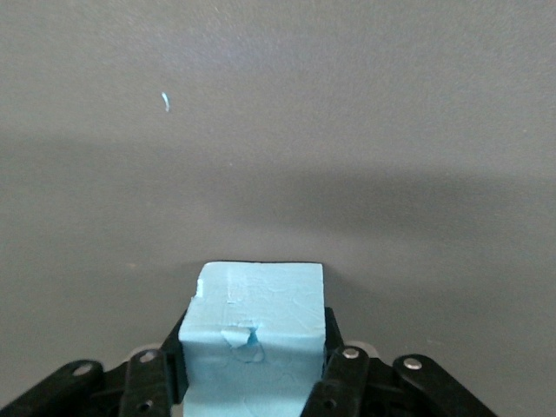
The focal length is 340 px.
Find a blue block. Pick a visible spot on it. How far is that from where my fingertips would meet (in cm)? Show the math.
Where the fingertips would meet: pixel (259, 339), depth ≈ 16.4 cm
Blue block: pixel (254, 332), depth ≈ 12.5 cm
Forward = object depth − fingertip depth = 12.5 − 16.4 = -3.9 cm
Right of the fingertips ≈ 0.0 cm
Down from the fingertips ≈ -1.7 cm
Straight-line distance = √(forward² + right² + down²) = √((-3.9)² + 0.0² + (-1.7)²) = 4.3 cm
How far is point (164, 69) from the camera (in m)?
0.153
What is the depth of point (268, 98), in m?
0.155
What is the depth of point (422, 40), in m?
0.144
